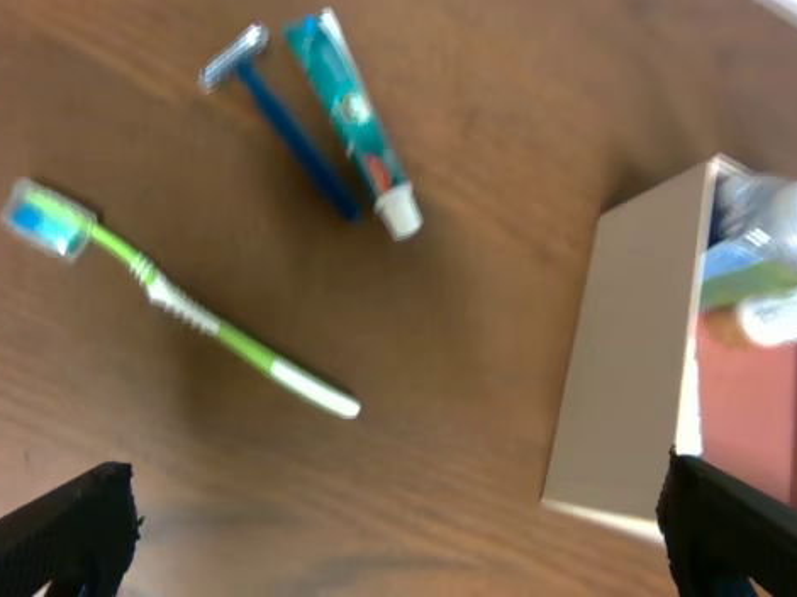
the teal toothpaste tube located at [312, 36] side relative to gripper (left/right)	left
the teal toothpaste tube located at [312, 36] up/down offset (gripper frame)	up by 6.6 centimeters
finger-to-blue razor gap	27.1 centimeters
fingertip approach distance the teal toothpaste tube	28.0 centimeters
